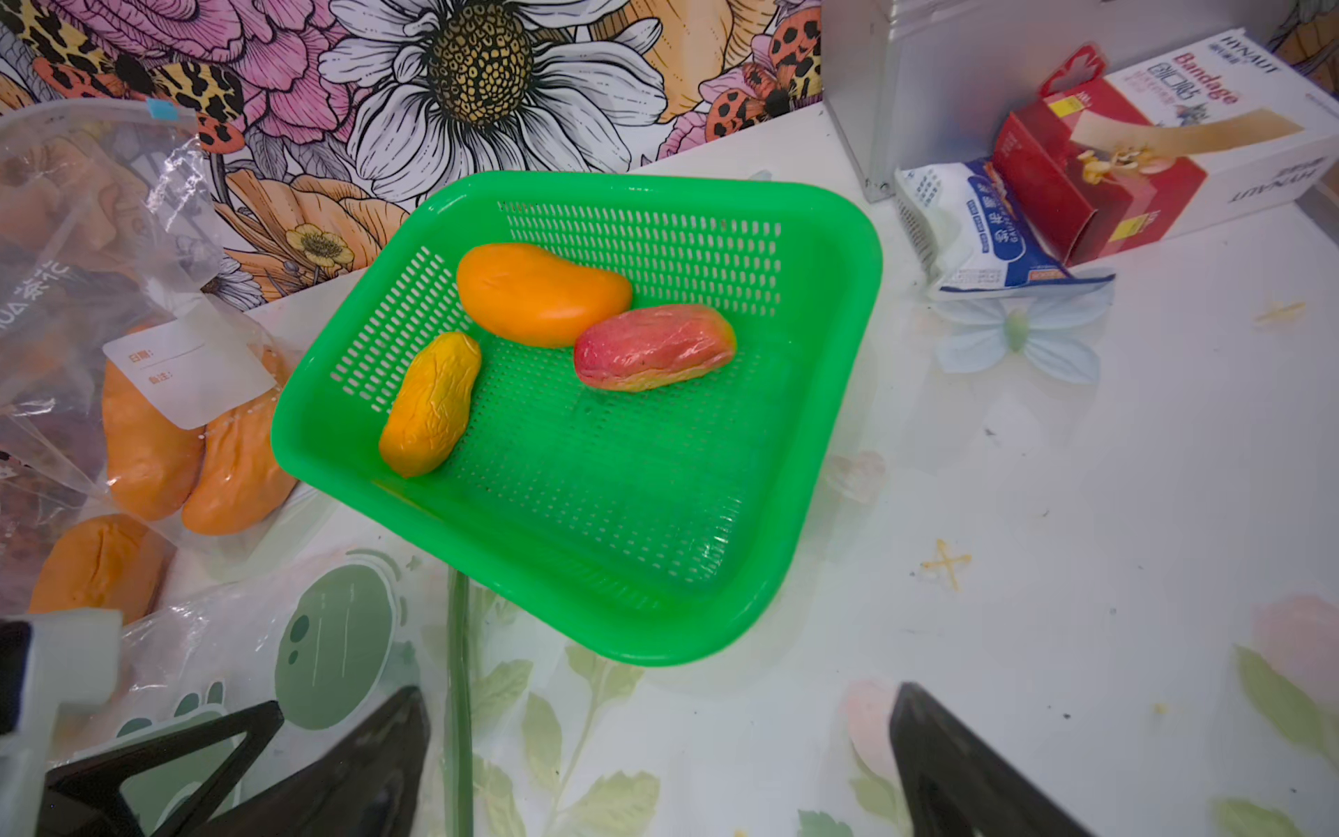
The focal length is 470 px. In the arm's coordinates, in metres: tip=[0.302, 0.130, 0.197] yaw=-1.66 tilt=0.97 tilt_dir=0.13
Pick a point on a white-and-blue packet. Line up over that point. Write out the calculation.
White-and-blue packet: at (978, 233)
Going straight down, the gripper lands at: (763, 700)
Error right in the picture: about 0.164 m
Error up in the picture: about 0.249 m
Picture right, in the arm's axes = (cos(yaw), sin(yaw)) = (cos(-1.66), sin(-1.66)) = (-0.089, -0.996)
Picture up, in the arm's axes = (-sin(yaw), cos(yaw)) = (0.996, -0.089)
Move = error right * picture right + error up * picture up = 0.164 * (-0.089, -0.996) + 0.249 * (0.996, -0.089) = (0.233, -0.186) m
New position = tip + move = (0.302, 0.130) + (0.233, -0.186) = (0.535, -0.056) m
Length of the move = sqrt(0.233^2 + (-0.186)^2) = 0.298 m
Lined up to begin with (within 0.02 m)? 0.298 >= 0.02, so no
